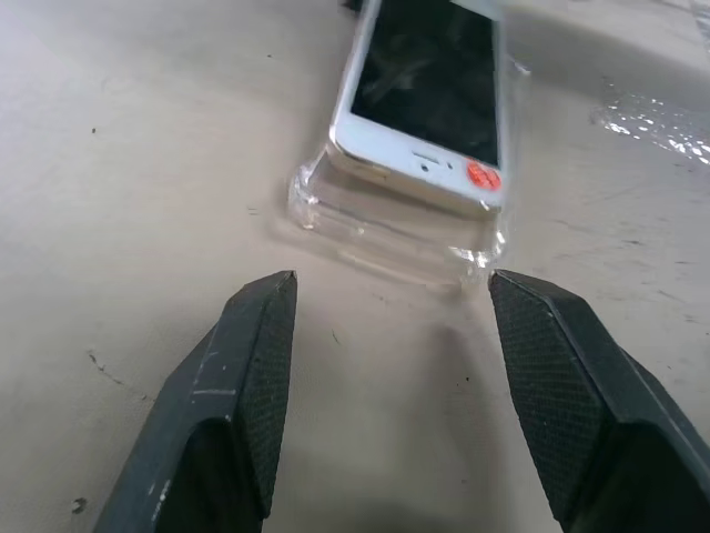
Quick one: the surface at (223, 328) or the surface at (650, 267), which is farther out from the camera? -> the surface at (650, 267)
How far off is the surface at (377, 227) from the surface at (572, 420)? Use m. -> 0.069 metres
Estimate depth: the surface at (572, 420). Use m. -> 0.066 metres
What depth would a depth sensor at the camera report for the surface at (586, 358)? Use m. -> 0.066 metres
